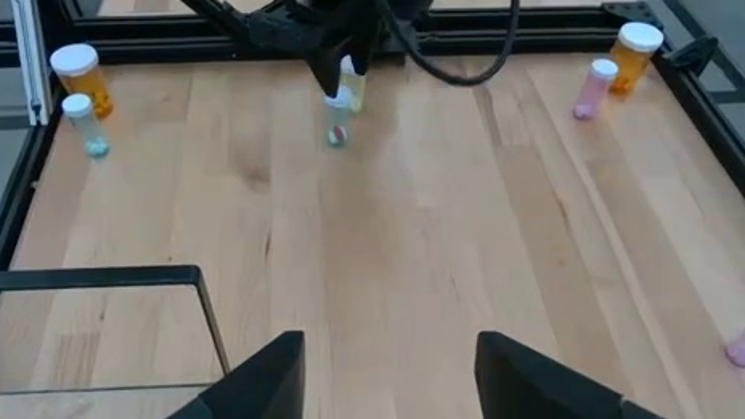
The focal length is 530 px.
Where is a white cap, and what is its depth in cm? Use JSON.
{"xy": [639, 36], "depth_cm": 57.0}
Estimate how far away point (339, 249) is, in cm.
48.3
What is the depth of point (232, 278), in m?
0.463
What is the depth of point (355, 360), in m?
0.421
